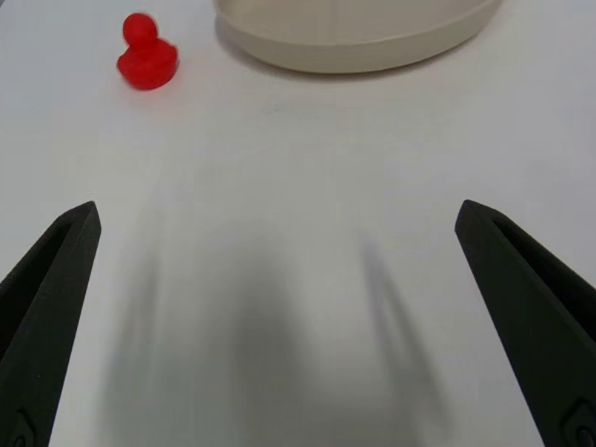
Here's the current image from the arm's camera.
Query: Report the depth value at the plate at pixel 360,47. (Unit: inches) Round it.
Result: The camera is 12 in from the plate at pixel 360,47.
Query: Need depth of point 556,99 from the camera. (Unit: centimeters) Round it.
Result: Somewhere near 28 cm.
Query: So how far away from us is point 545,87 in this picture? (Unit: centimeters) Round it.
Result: It's 29 cm away.
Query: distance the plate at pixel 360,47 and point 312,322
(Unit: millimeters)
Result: 179 mm or so.
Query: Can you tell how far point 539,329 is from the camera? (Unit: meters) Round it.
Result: About 0.09 m.
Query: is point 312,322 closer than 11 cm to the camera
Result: No.
